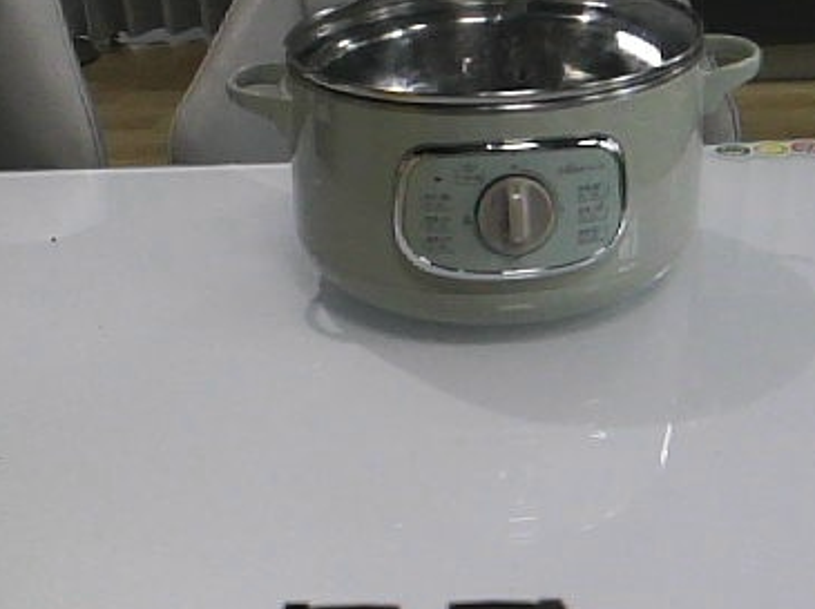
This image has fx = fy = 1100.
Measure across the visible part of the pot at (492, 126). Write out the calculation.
Physical span ~ 24.9 cm
Edges: (287, 45), (692, 228)
Apparent span = sqrt((692 - 287)**2 + (228 - 45)**2) = 444 px
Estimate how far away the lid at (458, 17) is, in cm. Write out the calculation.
Physical span ~ 22.7 cm
Edges: (309, 17), (697, 17)
Apparent span = 697 - 309 = 388 px
Depth = focal length * physical span / apparent span = 1100 * 22.7 / 388 = 64.4 cm
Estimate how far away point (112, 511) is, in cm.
50.1
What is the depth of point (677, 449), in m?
0.518
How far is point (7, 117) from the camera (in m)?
0.921
